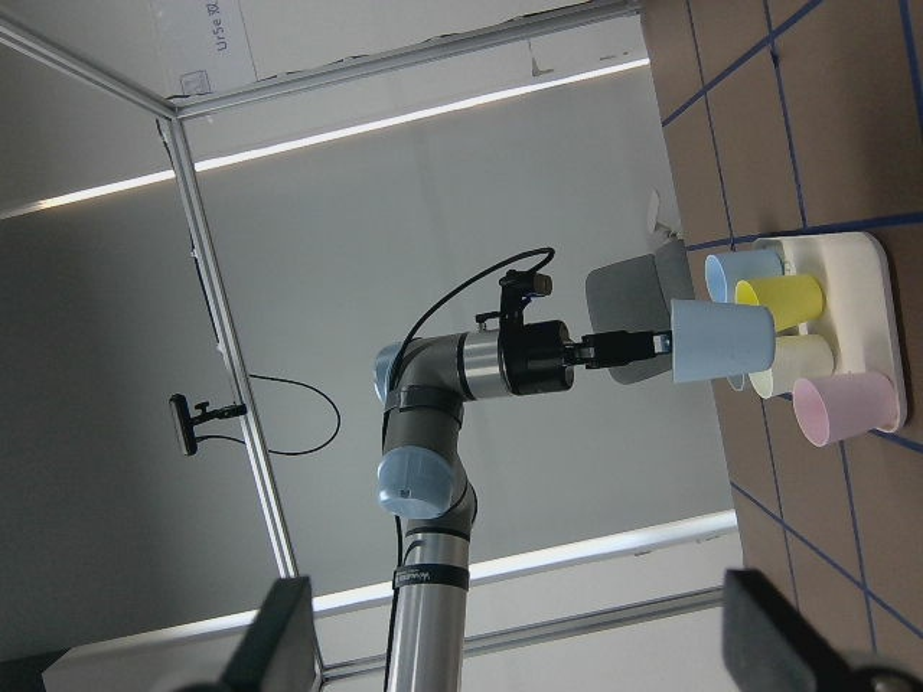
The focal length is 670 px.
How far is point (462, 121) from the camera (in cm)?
247.6
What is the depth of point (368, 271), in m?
2.539
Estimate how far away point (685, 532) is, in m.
2.465
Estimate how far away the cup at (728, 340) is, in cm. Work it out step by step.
Actual span ≈ 9.6 cm
Edge pixels: (672, 340), (773, 340)
Span in the image = 773 − 672 = 101 px
Distance = focal length × actual span ÷ span in the image = 670 × 9.6 ÷ 101 = 63.7 cm
